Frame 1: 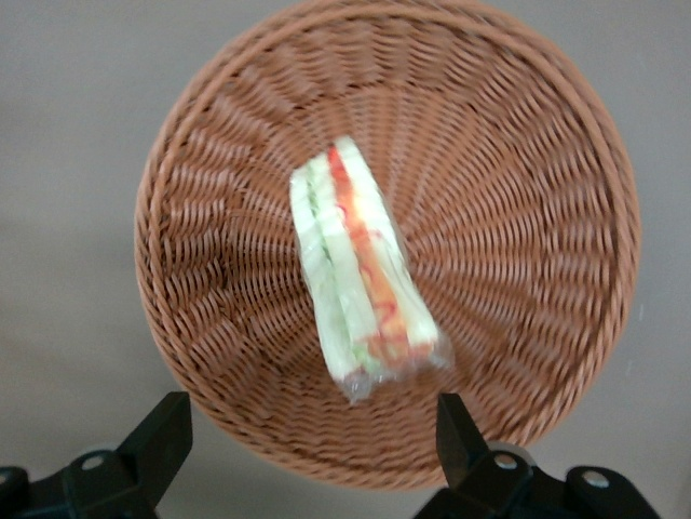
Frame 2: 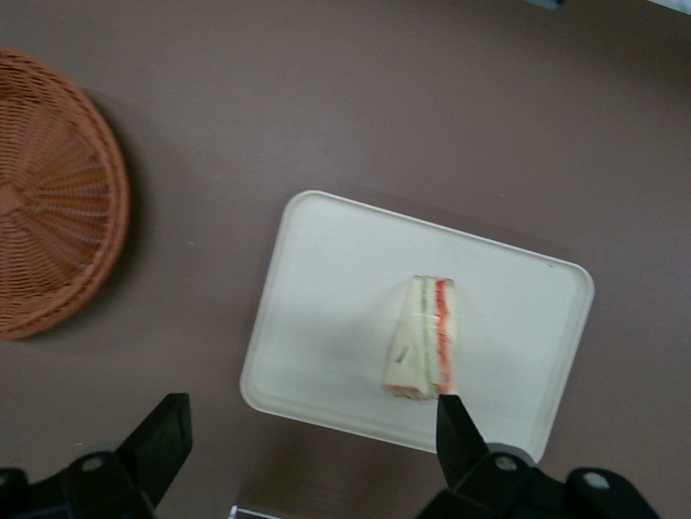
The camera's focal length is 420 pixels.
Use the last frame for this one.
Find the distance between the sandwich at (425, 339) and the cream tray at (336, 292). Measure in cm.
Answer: Looks like 11.7 centimeters.
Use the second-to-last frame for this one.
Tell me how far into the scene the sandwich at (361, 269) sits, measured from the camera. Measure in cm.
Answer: It's 19.2 centimeters away.
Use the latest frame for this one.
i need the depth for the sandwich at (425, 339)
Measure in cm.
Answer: Approximately 48.2 centimeters.
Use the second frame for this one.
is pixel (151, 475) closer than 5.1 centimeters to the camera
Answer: no
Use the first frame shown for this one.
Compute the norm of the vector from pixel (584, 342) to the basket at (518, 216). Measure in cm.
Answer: ~8.8 centimeters
